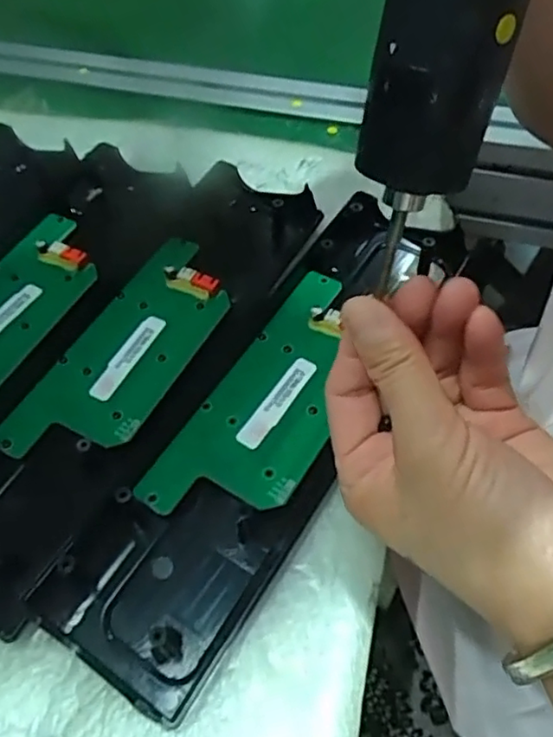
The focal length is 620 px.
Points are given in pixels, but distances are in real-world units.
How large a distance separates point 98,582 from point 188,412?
7.5 cm

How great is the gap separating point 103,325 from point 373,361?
14.7 centimetres

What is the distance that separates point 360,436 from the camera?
22.1 centimetres

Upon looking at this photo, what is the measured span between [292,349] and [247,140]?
17.7 centimetres

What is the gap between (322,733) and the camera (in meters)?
0.212

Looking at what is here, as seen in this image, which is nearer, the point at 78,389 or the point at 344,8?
the point at 78,389

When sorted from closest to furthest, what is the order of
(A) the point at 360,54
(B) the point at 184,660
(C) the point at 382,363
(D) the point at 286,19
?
(C) the point at 382,363
(B) the point at 184,660
(D) the point at 286,19
(A) the point at 360,54

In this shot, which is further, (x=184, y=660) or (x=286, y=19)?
(x=286, y=19)

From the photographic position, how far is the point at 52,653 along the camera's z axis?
22.3 cm

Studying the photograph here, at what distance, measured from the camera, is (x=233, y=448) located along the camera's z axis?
0.835 ft

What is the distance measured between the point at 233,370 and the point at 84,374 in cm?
6.7

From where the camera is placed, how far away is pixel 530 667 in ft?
0.578

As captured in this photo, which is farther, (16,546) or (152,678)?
(16,546)

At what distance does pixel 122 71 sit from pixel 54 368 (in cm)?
28.1

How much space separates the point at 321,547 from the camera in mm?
242

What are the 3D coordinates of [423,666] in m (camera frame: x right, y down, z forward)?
(0.077, 0.156, 0.334)

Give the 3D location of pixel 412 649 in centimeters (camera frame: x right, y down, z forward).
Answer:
(7.2, 15.0, 33.9)

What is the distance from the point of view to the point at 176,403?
0.267 metres

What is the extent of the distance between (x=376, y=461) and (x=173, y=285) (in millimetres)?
145

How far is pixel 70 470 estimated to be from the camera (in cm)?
25.4

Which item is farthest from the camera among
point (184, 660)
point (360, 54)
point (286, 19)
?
point (360, 54)

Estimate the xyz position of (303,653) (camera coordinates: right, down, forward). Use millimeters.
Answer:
(9, 101, 224)

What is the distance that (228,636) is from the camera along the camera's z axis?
8.81 inches
